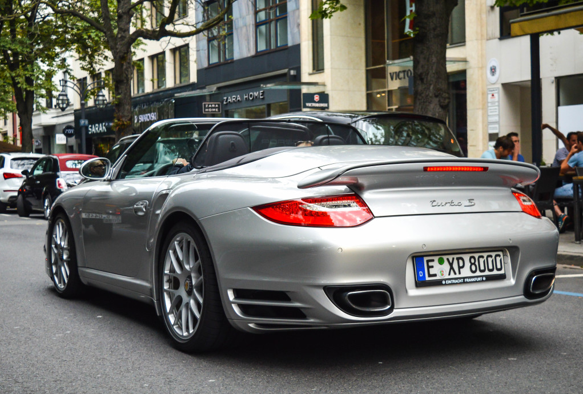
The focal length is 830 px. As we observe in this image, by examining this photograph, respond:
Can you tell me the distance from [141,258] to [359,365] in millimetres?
1736

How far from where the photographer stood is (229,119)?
233 inches

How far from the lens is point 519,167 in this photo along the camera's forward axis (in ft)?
15.3

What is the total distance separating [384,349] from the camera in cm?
491

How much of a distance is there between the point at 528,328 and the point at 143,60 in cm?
3898

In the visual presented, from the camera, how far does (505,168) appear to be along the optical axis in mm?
4634

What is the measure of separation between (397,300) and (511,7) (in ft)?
56.8

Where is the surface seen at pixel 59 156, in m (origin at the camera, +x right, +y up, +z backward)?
(-5.48, 0.95, -19.51)

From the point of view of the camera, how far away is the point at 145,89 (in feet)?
140

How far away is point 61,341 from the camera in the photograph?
5.37m

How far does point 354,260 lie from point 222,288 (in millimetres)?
817

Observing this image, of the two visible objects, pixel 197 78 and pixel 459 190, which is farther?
pixel 197 78

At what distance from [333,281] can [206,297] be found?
34.3 inches

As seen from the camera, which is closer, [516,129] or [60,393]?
[60,393]

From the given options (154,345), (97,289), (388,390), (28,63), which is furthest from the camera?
(28,63)

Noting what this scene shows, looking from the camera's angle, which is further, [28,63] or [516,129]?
[28,63]

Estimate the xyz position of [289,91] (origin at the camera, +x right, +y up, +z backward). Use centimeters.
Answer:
(-8, 368, -2881)

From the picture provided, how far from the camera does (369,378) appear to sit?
4.27 metres

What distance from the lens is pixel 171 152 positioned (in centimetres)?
611

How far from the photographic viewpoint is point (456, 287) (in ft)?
14.2

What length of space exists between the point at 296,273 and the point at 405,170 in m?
0.78

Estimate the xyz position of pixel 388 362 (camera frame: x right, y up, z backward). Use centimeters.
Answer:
(54, -92, -460)

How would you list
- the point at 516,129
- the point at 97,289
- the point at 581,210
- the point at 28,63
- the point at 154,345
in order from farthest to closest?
the point at 28,63
the point at 516,129
the point at 581,210
the point at 97,289
the point at 154,345
